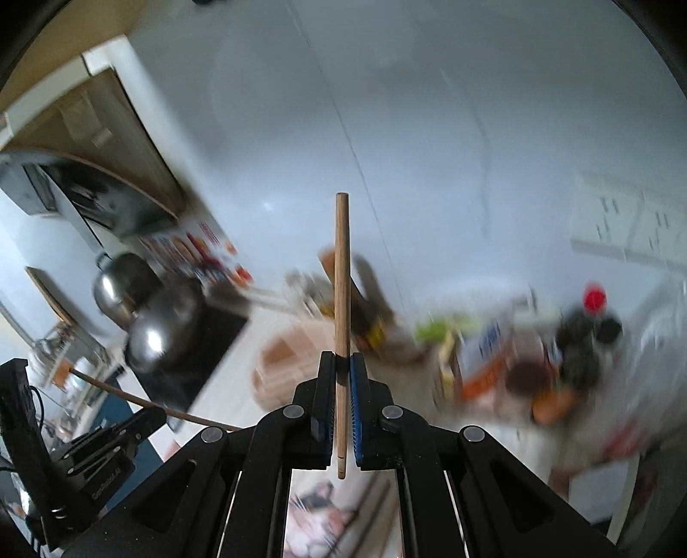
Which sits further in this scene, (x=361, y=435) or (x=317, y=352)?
(x=317, y=352)

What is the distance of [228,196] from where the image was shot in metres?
0.457

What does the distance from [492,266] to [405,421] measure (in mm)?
313

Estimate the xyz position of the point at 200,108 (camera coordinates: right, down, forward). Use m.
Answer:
(-0.227, -0.290, 0.304)

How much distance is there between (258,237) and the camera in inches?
20.47

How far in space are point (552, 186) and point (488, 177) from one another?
2.95 inches

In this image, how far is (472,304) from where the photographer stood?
0.342 meters

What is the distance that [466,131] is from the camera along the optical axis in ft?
0.676

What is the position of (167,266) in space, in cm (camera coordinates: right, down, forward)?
(-82.4, -10.8, 104.8)

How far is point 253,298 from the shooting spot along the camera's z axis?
75.5 centimetres

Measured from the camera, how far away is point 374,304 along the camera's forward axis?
488mm

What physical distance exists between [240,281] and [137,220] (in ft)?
1.221

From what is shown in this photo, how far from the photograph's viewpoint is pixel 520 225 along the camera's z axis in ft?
0.826

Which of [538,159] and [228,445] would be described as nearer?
[228,445]

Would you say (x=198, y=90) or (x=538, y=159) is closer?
(x=538, y=159)

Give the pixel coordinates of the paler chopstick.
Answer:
(341,301)

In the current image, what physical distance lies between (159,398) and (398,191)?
81.7cm

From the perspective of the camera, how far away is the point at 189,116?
12.78 inches
